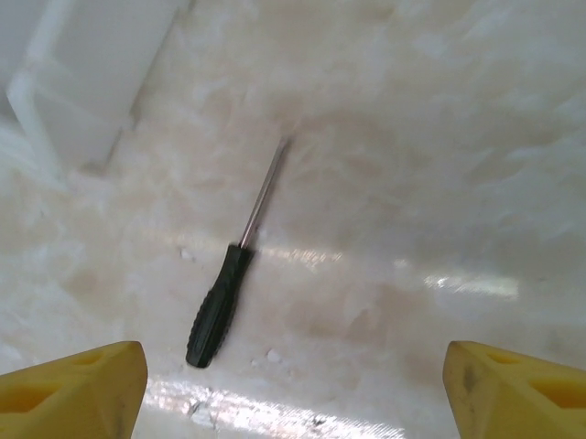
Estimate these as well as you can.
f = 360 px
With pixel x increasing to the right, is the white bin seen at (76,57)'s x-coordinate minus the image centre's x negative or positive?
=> Negative
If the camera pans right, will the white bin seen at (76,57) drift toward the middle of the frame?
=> No
